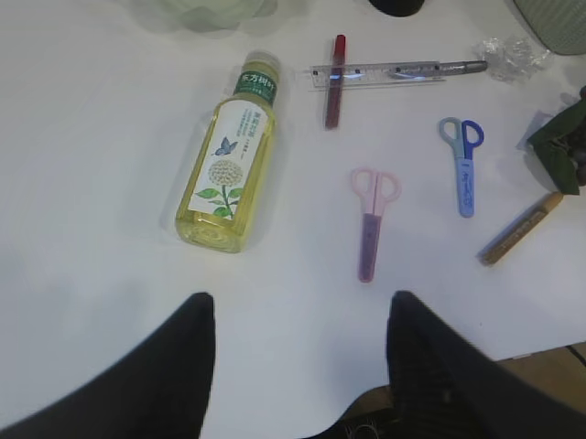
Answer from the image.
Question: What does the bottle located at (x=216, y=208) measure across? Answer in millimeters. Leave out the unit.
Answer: 61

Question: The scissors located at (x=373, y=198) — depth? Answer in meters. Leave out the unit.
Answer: 0.464

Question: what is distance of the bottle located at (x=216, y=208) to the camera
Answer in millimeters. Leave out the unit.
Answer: 367

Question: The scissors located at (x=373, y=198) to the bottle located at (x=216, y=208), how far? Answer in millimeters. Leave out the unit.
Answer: 175

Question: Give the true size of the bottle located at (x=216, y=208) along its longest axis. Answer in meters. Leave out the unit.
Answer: 0.204

